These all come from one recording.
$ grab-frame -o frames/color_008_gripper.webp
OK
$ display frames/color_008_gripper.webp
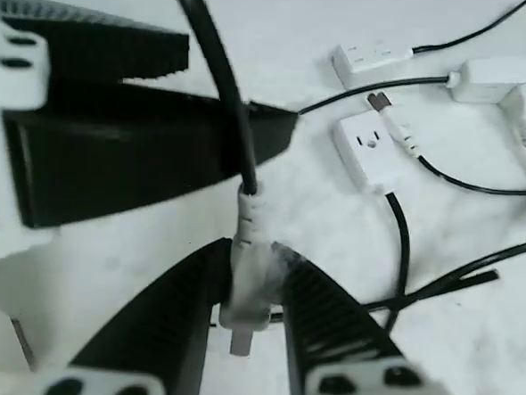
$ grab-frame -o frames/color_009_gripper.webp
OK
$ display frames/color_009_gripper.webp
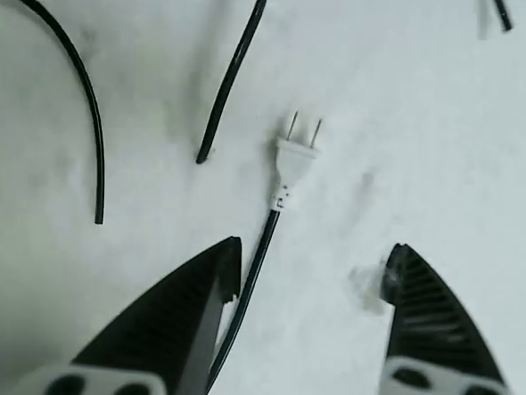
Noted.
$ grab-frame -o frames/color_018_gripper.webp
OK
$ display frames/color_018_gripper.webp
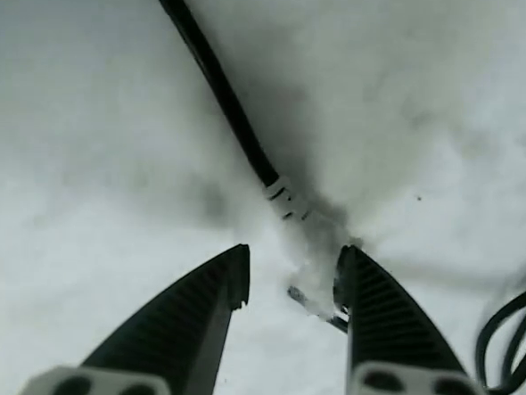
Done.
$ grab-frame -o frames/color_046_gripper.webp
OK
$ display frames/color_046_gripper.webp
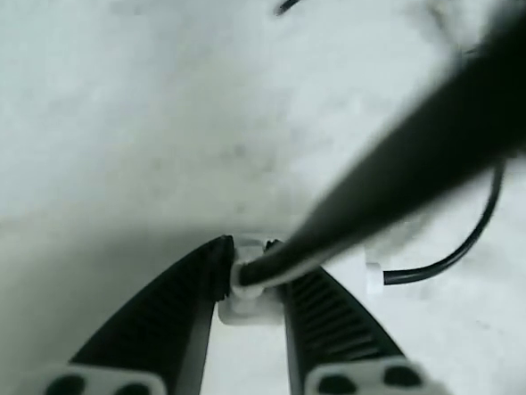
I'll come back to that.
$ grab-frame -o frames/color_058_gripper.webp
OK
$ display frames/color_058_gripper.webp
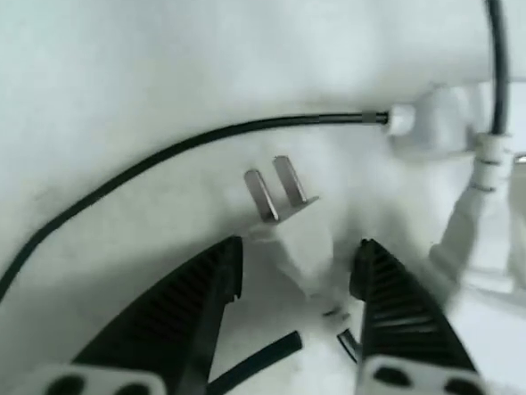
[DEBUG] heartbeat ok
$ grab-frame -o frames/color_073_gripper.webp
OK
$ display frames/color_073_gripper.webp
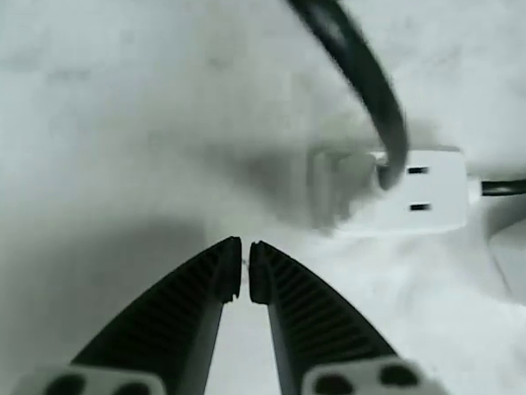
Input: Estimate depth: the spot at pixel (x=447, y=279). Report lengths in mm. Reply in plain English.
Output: The distance from the camera to the spot at pixel (x=447, y=279) is 152 mm.
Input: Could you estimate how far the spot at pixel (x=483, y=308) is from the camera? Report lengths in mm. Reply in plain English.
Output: From the lens, the spot at pixel (x=483, y=308) is about 152 mm away.
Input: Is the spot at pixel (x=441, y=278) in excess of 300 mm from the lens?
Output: no
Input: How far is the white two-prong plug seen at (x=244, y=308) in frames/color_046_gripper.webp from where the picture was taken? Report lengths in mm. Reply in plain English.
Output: Along the camera's viewing axis, the white two-prong plug seen at (x=244, y=308) in frames/color_046_gripper.webp is 126 mm out.
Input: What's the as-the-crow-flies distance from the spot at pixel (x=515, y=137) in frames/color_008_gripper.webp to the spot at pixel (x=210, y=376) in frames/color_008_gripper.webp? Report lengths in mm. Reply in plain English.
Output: The segment joining the spot at pixel (x=515, y=137) in frames/color_008_gripper.webp and the spot at pixel (x=210, y=376) in frames/color_008_gripper.webp has a length of 254 mm.
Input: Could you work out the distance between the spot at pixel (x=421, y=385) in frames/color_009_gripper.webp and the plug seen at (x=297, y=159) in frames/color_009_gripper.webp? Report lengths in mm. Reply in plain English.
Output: The distance from the spot at pixel (x=421, y=385) in frames/color_009_gripper.webp to the plug seen at (x=297, y=159) in frames/color_009_gripper.webp is 154 mm.
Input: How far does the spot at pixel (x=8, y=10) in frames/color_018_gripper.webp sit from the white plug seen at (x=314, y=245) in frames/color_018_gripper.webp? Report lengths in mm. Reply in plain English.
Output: From the white plug seen at (x=314, y=245) in frames/color_018_gripper.webp to the spot at pixel (x=8, y=10) in frames/color_018_gripper.webp it is 109 mm.
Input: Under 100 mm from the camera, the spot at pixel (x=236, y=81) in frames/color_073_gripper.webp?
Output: no
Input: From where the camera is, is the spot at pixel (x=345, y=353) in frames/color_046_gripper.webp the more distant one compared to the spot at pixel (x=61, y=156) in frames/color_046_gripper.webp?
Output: no
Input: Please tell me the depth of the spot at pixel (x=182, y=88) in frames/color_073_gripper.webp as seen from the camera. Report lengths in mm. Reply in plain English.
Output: The depth of the spot at pixel (x=182, y=88) in frames/color_073_gripper.webp is 148 mm.
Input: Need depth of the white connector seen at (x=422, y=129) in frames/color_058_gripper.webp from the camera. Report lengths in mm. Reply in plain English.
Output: The white connector seen at (x=422, y=129) in frames/color_058_gripper.webp has a depth from the camera of 117 mm.
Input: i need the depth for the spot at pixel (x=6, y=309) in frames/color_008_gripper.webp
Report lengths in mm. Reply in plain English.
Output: Along the camera's viewing axis, the spot at pixel (x=6, y=309) in frames/color_008_gripper.webp is 230 mm out.
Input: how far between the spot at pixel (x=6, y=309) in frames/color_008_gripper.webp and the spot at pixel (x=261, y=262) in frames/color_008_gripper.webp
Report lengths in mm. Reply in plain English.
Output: The distance from the spot at pixel (x=6, y=309) in frames/color_008_gripper.webp to the spot at pixel (x=261, y=262) in frames/color_008_gripper.webp is 187 mm.
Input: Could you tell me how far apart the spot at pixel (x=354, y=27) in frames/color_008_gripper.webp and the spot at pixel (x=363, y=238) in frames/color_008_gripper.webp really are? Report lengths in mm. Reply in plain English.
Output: The segment joining the spot at pixel (x=354, y=27) in frames/color_008_gripper.webp and the spot at pixel (x=363, y=238) in frames/color_008_gripper.webp has a length of 186 mm.
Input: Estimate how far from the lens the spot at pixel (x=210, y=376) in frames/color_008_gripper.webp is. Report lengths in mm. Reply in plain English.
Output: The z-distance from the camera to the spot at pixel (x=210, y=376) in frames/color_008_gripper.webp is 212 mm.
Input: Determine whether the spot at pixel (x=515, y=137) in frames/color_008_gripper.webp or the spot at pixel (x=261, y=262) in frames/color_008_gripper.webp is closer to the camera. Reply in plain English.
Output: Of the two, the spot at pixel (x=515, y=137) in frames/color_008_gripper.webp and the spot at pixel (x=261, y=262) in frames/color_008_gripper.webp, the one nearest the camera is the spot at pixel (x=261, y=262) in frames/color_008_gripper.webp.
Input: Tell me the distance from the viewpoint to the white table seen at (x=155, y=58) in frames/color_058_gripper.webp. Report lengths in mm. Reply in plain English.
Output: Relative to the camera, the white table seen at (x=155, y=58) in frames/color_058_gripper.webp sits at a depth of 135 mm.
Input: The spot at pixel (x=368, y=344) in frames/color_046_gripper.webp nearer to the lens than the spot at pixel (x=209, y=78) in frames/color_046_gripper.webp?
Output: yes
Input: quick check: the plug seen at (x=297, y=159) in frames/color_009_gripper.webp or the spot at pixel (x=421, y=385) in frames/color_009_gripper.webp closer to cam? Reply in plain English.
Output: In the comparison between the plug seen at (x=297, y=159) in frames/color_009_gripper.webp and the spot at pixel (x=421, y=385) in frames/color_009_gripper.webp, the closer to the camera is the spot at pixel (x=421, y=385) in frames/color_009_gripper.webp.
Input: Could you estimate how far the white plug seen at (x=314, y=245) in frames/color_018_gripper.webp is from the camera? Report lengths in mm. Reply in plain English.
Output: Looking through the camera, the white plug seen at (x=314, y=245) in frames/color_018_gripper.webp is about 143 mm away.
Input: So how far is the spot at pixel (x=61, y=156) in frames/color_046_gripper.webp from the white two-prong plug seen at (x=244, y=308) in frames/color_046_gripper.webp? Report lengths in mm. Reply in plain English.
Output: Measured point to point, the spot at pixel (x=61, y=156) in frames/color_046_gripper.webp and the white two-prong plug seen at (x=244, y=308) in frames/color_046_gripper.webp are 92 mm apart.
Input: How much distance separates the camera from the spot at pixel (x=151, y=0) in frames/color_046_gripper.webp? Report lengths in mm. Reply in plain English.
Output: The spot at pixel (x=151, y=0) in frames/color_046_gripper.webp sits 169 mm from the camera.
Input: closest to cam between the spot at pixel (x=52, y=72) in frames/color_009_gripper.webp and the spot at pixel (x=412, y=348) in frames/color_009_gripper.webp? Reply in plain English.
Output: Between the spot at pixel (x=52, y=72) in frames/color_009_gripper.webp and the spot at pixel (x=412, y=348) in frames/color_009_gripper.webp, the one closer to the camera is the spot at pixel (x=412, y=348) in frames/color_009_gripper.webp.
